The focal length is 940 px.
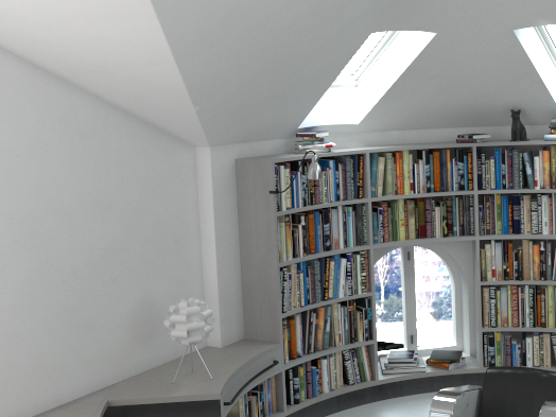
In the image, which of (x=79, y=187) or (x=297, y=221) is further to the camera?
(x=297, y=221)

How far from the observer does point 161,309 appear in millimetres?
6690

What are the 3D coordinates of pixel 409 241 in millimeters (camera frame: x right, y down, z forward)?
(1066, 269, 7616)

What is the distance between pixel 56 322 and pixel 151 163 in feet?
4.11

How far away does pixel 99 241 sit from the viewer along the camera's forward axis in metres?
6.19

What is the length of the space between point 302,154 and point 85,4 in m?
2.88

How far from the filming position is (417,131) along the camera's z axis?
787cm

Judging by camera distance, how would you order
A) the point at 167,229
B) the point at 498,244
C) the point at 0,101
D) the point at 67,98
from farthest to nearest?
the point at 498,244, the point at 167,229, the point at 67,98, the point at 0,101

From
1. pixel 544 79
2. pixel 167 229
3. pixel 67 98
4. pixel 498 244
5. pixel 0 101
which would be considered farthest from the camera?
pixel 498 244

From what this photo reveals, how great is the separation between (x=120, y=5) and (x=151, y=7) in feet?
0.53

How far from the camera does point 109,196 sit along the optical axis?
20.5 feet

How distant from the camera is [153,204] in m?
6.58

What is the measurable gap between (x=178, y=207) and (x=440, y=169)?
222 centimetres

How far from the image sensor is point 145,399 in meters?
6.02

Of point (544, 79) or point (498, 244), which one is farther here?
point (498, 244)

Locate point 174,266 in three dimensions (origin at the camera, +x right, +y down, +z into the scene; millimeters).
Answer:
(-721, 407, 6778)

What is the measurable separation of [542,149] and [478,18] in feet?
4.90

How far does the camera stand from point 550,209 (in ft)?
24.7

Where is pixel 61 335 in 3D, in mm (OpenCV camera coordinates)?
(-1315, 773, 5980)

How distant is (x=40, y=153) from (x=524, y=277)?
4006mm

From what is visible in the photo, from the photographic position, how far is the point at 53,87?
19.2ft

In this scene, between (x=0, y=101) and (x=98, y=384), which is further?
(x=98, y=384)

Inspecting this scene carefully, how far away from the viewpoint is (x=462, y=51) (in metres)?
6.85
